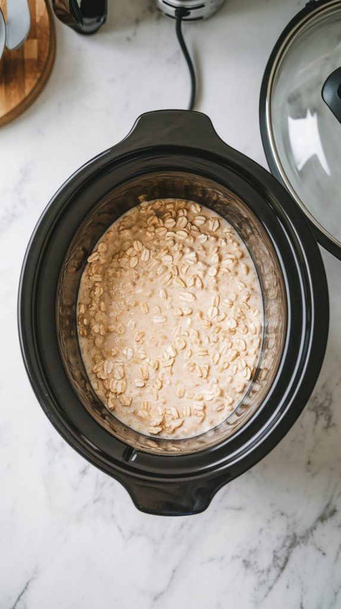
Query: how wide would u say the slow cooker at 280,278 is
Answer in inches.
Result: 12.0
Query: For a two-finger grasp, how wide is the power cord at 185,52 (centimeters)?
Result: 0.6
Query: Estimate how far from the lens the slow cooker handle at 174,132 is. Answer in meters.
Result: 0.665
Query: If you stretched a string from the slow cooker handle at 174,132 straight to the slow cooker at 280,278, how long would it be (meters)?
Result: 0.178
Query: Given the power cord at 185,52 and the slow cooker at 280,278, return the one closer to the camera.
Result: slow cooker
